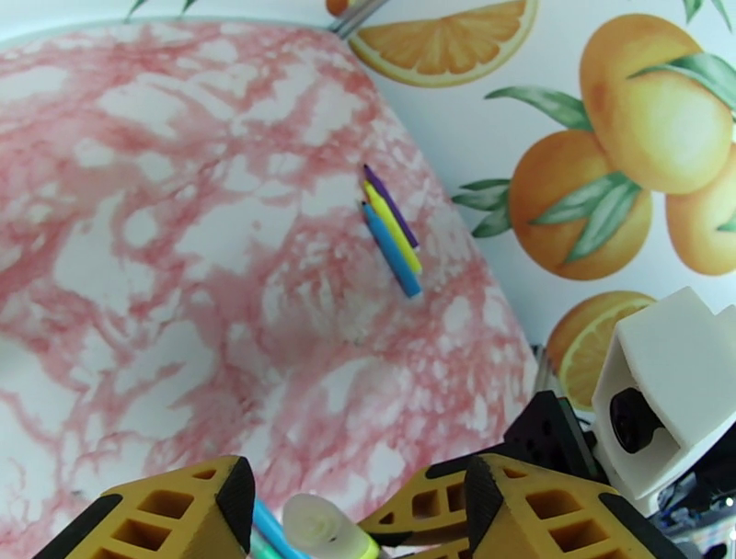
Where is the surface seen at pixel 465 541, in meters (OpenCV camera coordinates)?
(0.036, 0.086, 0.106)

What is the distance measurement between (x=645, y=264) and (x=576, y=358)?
242 millimetres

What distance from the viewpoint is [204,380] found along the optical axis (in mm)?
237

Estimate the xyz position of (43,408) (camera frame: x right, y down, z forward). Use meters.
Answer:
(-0.178, 0.070, 0.152)

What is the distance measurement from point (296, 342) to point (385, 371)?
10.1 centimetres

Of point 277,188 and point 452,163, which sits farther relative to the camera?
point 452,163

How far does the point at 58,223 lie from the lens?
19.0cm

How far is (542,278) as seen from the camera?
655mm

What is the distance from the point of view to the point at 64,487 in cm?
14.2

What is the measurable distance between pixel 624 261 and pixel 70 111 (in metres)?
0.775

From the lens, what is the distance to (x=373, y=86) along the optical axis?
0.579 metres

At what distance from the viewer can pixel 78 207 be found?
20.5 centimetres

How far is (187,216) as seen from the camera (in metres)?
0.269

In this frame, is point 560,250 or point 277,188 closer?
point 277,188

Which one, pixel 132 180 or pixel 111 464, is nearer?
pixel 111 464

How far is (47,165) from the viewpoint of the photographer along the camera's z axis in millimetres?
190

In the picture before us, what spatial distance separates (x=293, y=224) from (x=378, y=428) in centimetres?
19.7
